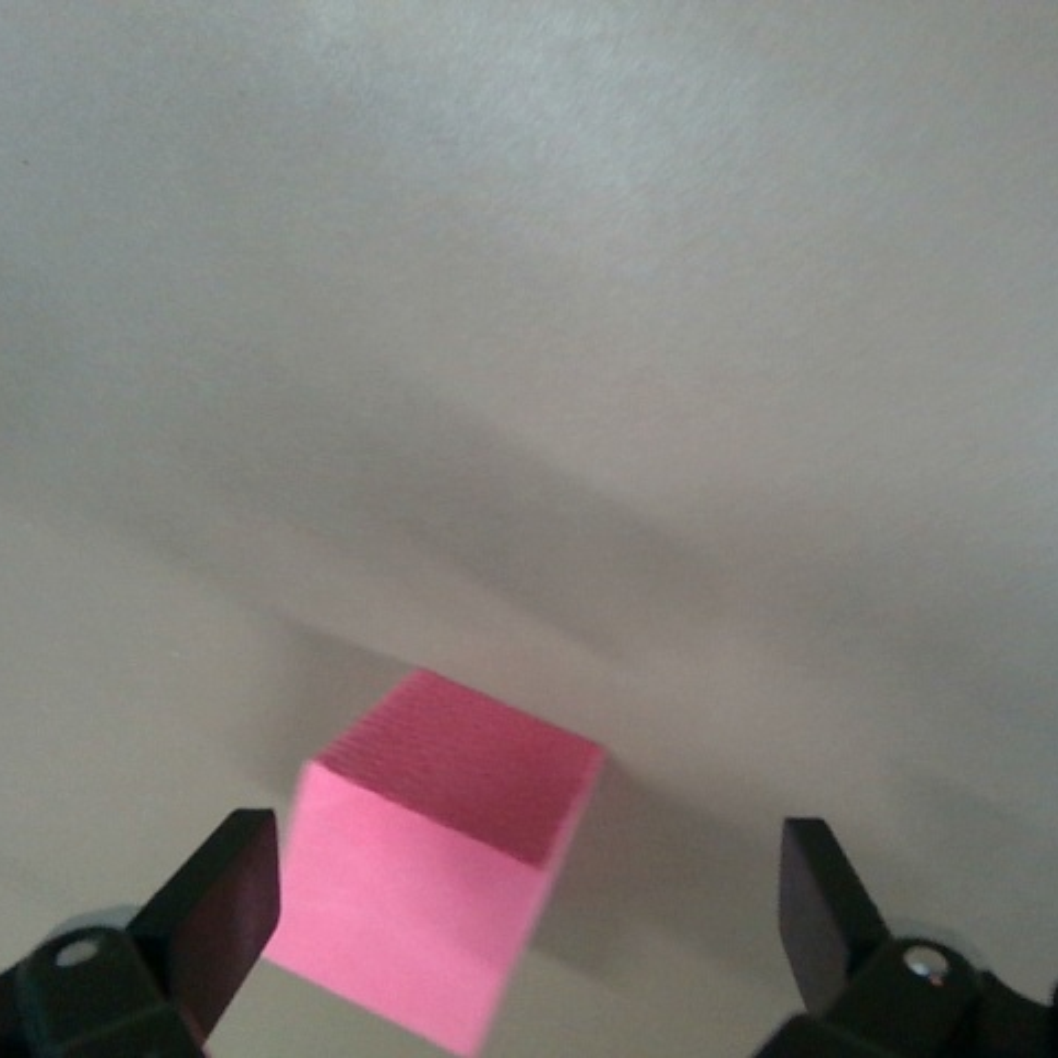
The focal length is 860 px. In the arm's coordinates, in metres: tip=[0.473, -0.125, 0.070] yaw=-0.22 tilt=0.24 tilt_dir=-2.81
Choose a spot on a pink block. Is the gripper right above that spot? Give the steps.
Pink block: at (437, 814)
Going straight down, the gripper lands at: (605, 702)
Gap right in the picture ≈ -0.028 m
Gap up in the picture ≈ -0.005 m
Picture right, in the arm's axes = (cos(yaw), sin(yaw)) = (cos(-0.22), sin(-0.22)) = (0.976, -0.218)
Picture up, in the arm's axes = (-sin(yaw), cos(yaw)) = (0.218, 0.976)
Move = gap right · picture right + gap up · picture up = -0.028 · (0.976, -0.218) + (-0.005) · (0.218, 0.976) = (-0.028, 0.001) m
New position = tip + move = (0.473, -0.125) + (-0.028, 0.001) = (0.445, -0.124) m
Length of the move = √((-0.028)² + 0.001²) = 0.028 m
Lined up (within 0.02 m)? 0.028 ≥ 0.02, so no
